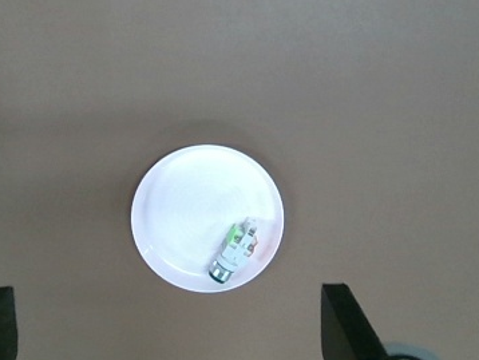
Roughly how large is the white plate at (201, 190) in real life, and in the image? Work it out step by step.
True size ≈ 18.4 cm
Edge pixels: (131, 218), (282, 218)
Size in the image = 282 − 131 = 151 px
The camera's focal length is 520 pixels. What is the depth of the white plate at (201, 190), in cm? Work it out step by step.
Depth = focal length × true size ÷ size in the image = 520 × 18.4 ÷ 151 = 63.4 cm
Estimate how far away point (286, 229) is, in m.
0.641
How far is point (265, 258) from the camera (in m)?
0.630
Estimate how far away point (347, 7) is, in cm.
60.7
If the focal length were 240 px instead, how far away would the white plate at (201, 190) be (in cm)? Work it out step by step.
Depth = focal length × true size ÷ size in the image = 240 × 18.4 ÷ 151 = 29.2 cm
